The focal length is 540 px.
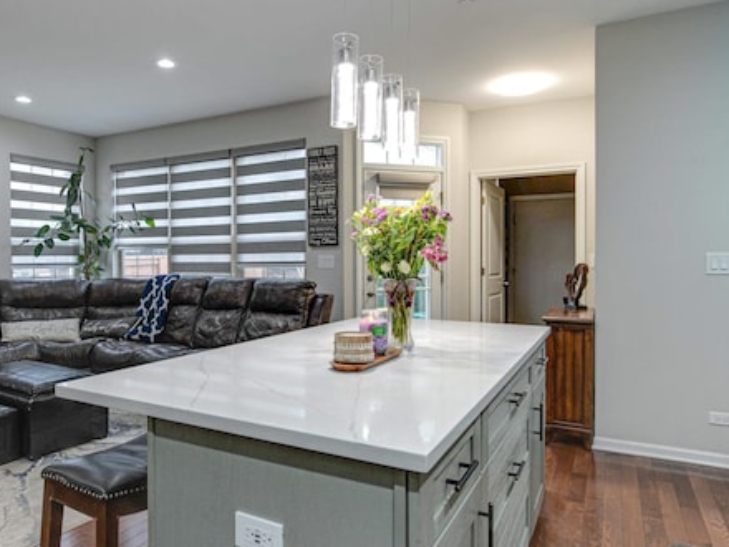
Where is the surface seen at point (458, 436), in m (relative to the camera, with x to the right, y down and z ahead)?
(0.20, 0.35, 1.20)

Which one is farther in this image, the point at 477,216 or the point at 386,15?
the point at 477,216

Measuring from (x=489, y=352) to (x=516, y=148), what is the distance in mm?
3838

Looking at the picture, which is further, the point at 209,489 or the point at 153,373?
the point at 153,373

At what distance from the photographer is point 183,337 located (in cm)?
481

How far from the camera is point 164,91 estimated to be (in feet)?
15.7

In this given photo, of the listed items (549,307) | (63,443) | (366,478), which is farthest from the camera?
(549,307)

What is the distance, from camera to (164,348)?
14.5 ft

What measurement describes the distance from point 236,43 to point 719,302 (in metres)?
3.51

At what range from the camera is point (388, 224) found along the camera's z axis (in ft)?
6.54

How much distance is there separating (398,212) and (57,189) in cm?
544

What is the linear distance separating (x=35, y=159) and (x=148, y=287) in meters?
2.10

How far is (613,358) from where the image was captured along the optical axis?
3.71 metres

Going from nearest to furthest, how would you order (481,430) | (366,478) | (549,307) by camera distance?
(366,478), (481,430), (549,307)

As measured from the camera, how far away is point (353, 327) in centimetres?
269

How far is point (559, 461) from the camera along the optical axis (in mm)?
3512

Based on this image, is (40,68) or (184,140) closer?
(40,68)

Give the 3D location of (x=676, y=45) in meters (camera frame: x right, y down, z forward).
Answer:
(1.90, -1.40, 3.50)

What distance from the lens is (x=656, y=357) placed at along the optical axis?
3.60m

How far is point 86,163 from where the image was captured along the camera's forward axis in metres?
6.36

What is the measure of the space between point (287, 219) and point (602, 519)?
3.72 m

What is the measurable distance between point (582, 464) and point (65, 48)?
4.41 m

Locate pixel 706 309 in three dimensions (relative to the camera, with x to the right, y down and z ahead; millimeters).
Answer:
(2044, 213, 3469)
